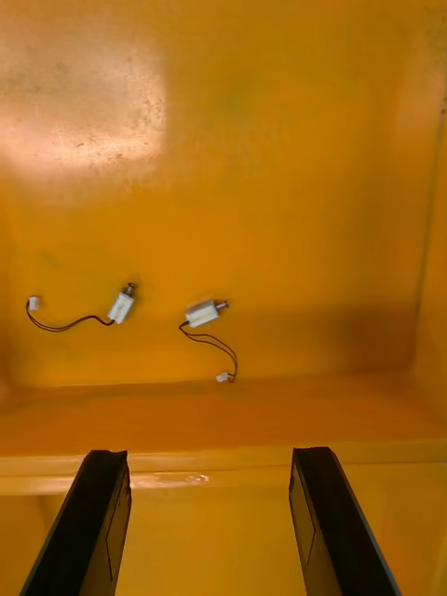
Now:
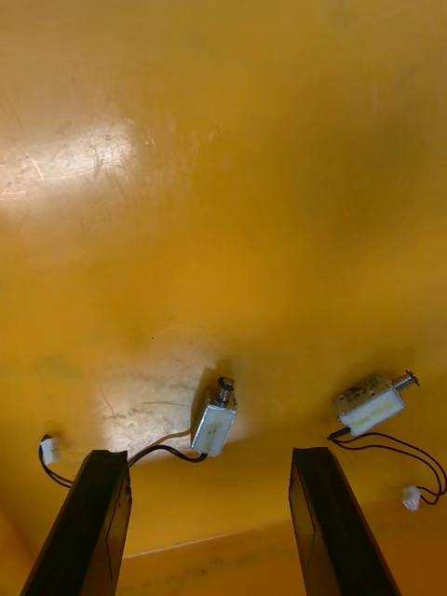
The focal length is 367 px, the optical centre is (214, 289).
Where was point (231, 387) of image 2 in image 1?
[134, 287]
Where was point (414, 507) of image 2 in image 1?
[221, 380]
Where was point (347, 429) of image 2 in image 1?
[188, 322]
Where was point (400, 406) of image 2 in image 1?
[216, 315]
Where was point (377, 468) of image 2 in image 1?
[206, 356]
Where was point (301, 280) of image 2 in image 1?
[177, 240]
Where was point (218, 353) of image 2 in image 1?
[131, 269]
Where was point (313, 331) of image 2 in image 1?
[180, 268]
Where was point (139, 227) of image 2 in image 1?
[104, 196]
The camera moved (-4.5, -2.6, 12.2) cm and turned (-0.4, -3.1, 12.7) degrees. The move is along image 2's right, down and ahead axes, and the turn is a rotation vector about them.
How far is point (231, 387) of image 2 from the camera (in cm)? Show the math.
Same point in image 1: (134, 287)
Lens distortion: small
Corrected for the turn = (134, 287) rotated by (0.4, 3.1, -12.7) degrees = (156, 300)
Parallax in y = 300 - 387 = -87 px
Pixels from centre = 300 - 289 = 11 px
Depth = (focal length * move down - pixels from centre * move ahead) / parallax = (367 * (-2.6) - 11 * 12.2) / (-87) = (-954.2 - 134.2) / (-87) = -1088.4 / (-87) = 12.5 cm
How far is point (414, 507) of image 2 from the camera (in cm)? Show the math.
Same point in image 1: (221, 380)
Lens distortion: too large to triangulate
Depth ≈ 14.3 cm
